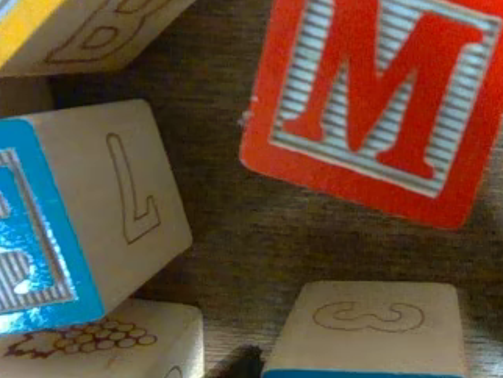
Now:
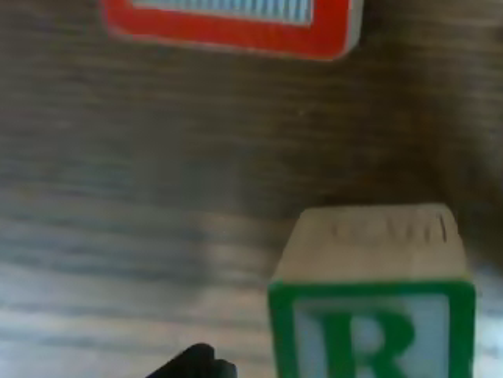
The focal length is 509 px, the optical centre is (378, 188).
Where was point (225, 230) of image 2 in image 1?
out of view
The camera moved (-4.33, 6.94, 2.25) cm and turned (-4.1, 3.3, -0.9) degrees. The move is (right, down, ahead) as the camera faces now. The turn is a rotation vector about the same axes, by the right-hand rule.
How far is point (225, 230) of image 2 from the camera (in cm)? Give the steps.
In image 1: out of view, so can't triangulate
Estimated depth: about 10.5 cm
